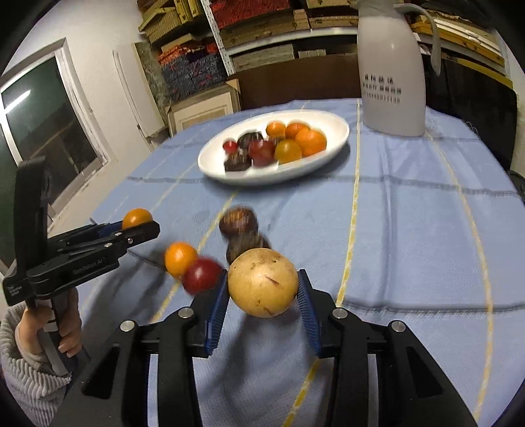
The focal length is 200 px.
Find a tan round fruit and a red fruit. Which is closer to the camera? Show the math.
Tan round fruit: at (263, 280), depth ~ 9.9 cm
Red fruit: at (201, 276), depth ~ 15.3 cm
Depths: 9.9 < 15.3
Closer to the camera: tan round fruit
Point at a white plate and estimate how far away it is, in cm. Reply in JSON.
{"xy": [334, 126], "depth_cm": 30.4}
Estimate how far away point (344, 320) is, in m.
0.070
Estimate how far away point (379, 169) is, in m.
0.233
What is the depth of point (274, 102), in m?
1.031
